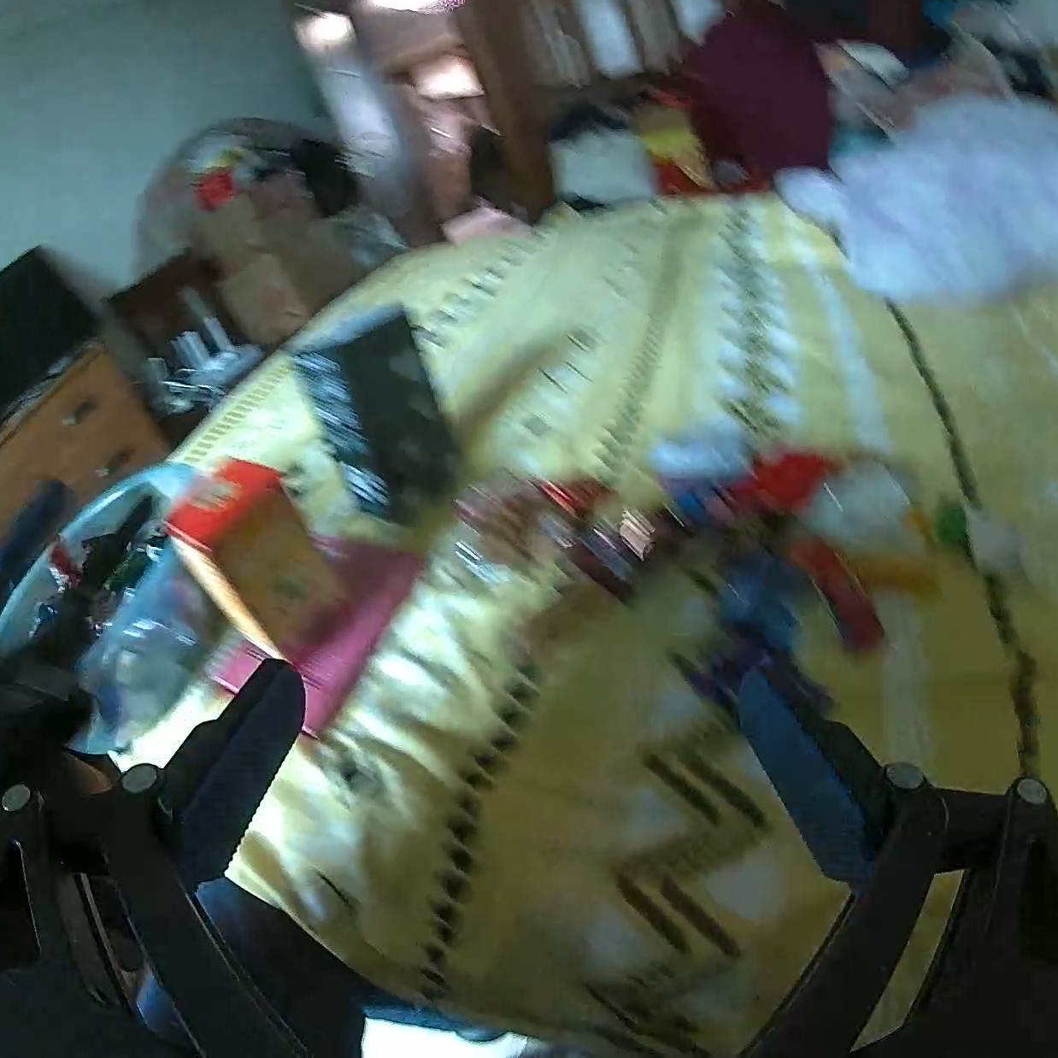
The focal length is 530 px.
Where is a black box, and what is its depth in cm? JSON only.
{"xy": [362, 373], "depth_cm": 41.4}
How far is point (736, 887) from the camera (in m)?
0.187
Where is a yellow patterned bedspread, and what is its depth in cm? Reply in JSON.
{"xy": [552, 847], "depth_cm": 23.5}
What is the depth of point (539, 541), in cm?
40.7
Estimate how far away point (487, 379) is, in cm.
65.9
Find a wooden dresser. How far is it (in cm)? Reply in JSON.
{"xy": [87, 431], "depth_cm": 103.8}
